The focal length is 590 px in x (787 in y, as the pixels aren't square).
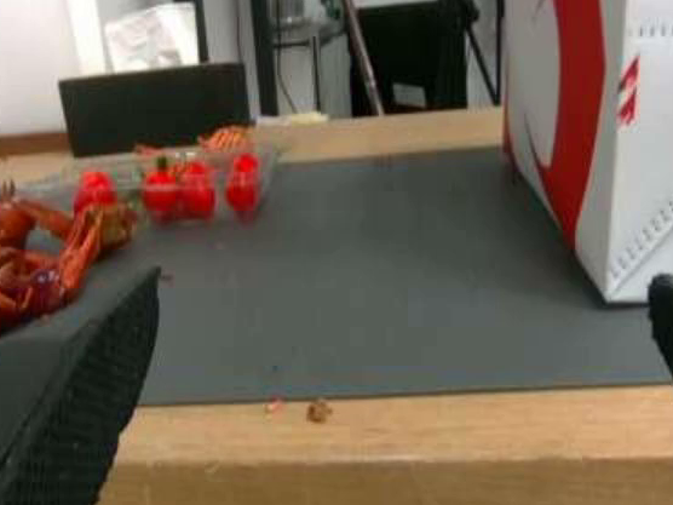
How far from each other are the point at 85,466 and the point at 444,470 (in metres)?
0.151

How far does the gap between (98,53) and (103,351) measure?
90.7 cm

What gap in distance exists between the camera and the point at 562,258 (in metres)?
0.348

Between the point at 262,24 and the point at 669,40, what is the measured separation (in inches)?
53.53

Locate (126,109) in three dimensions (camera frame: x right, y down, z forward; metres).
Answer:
(-0.280, -0.143, 0.805)

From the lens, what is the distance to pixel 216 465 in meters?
0.232

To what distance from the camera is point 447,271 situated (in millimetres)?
355

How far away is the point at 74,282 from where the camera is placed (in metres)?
0.394

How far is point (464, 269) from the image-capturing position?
355 millimetres

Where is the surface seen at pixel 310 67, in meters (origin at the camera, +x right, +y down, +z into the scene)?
(-0.082, -0.457, 1.963)

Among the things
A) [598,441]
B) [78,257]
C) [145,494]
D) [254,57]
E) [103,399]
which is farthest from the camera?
[254,57]

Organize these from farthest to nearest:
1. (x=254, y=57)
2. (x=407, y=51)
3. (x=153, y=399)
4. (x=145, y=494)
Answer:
(x=407, y=51) > (x=254, y=57) > (x=153, y=399) > (x=145, y=494)

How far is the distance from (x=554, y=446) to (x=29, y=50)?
2.991 feet

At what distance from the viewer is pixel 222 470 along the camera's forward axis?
0.762 feet

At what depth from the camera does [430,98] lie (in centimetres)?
272.9

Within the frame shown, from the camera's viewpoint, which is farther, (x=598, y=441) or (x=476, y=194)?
(x=476, y=194)

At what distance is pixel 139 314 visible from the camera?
0.369ft

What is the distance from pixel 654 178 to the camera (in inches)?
10.64

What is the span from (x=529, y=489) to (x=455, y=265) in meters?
0.160

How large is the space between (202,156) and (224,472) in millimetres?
407

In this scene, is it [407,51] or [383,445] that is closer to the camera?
[383,445]

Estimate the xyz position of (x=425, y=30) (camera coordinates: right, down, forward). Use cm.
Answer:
(40.9, -75.3, 268.9)

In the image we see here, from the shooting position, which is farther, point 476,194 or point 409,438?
point 476,194
